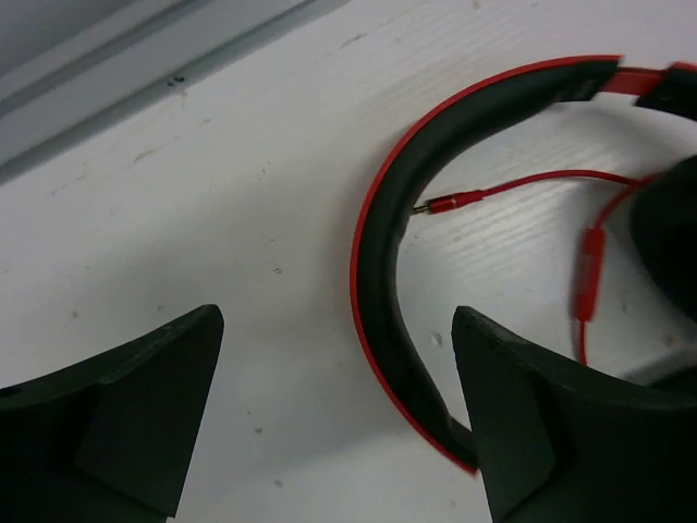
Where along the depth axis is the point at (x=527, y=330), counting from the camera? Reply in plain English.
That's 19.6 centimeters.
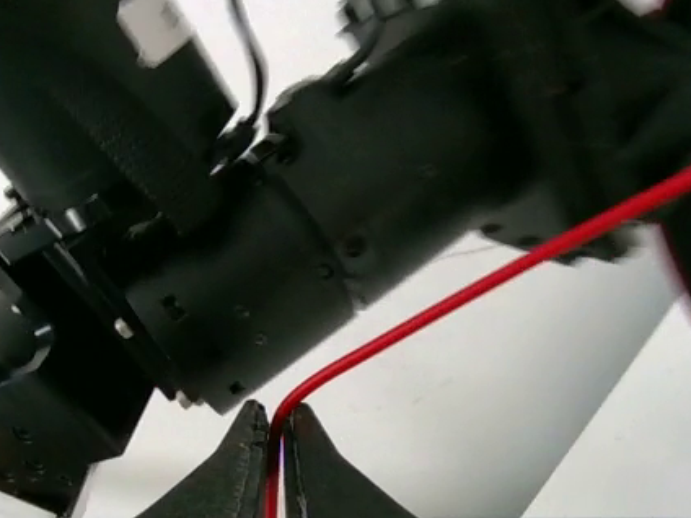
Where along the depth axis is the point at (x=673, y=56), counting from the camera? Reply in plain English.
That's 19.2 centimeters.
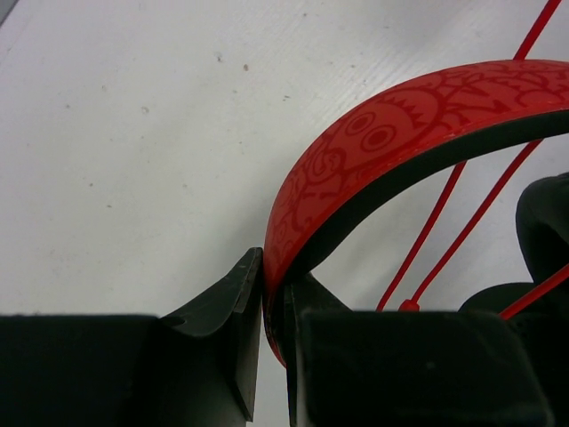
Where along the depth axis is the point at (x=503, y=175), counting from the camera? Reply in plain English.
That's 31.2 centimeters.
